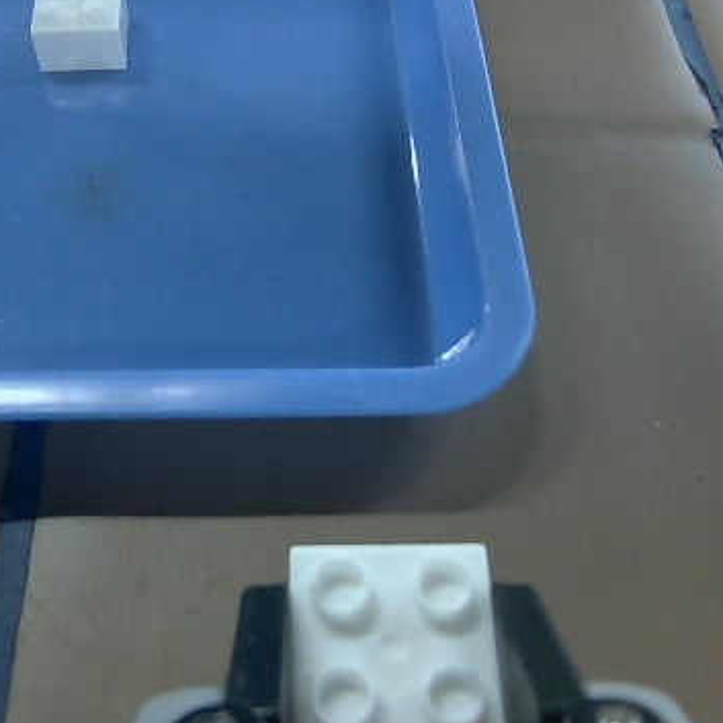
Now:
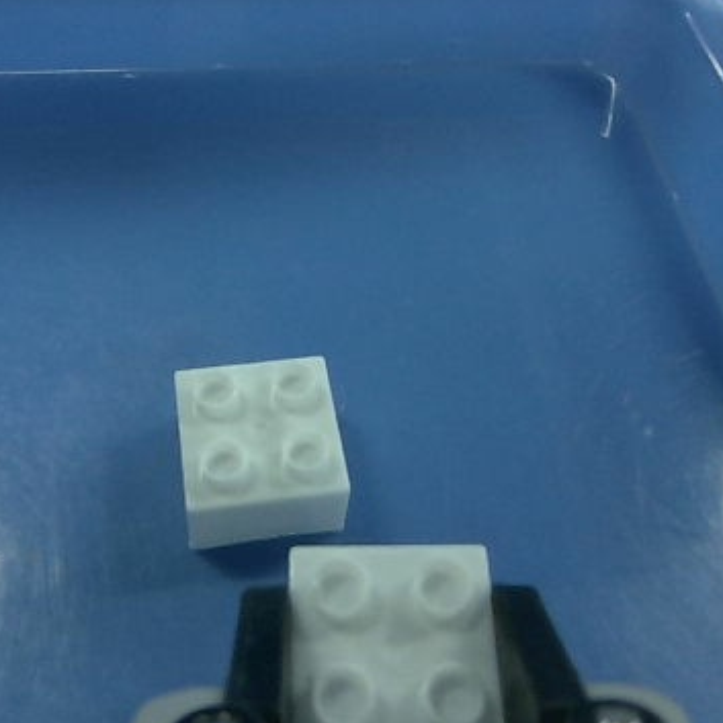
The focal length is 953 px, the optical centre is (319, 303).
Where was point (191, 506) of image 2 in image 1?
[32, 29]
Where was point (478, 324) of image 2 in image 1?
out of view
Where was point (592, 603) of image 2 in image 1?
[255, 107]
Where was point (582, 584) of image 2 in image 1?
[252, 100]
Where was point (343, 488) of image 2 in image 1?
[115, 28]
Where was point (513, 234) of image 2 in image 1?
out of view
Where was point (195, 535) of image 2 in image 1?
[39, 57]
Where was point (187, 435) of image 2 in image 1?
[37, 2]
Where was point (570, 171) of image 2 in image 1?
out of view
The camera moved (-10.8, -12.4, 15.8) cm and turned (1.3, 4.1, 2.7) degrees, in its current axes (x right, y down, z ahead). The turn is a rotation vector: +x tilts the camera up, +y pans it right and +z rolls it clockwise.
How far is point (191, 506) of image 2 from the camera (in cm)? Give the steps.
In image 1: (32, 29)
Lens distortion: small
Without the rotation = (32, 29) rotated by (-1.3, -4.1, -2.7) degrees = (-55, 61)
Parallax in y = 61 - 506 = -445 px
Pixels from centre = 61 - 303 = -242 px
Depth = (focal length × move down - pixels from centre × move ahead) / parallax = (953 × (-12.4) - (-242) × 15.8) / (-445) = (-11817.2 - (-3823.6)) / (-445) = -7993.6 / (-445) = 18.0 cm
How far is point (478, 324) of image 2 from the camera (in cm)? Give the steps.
In image 1: out of view, so can't triangulate
Depth ≈ 23.5 cm
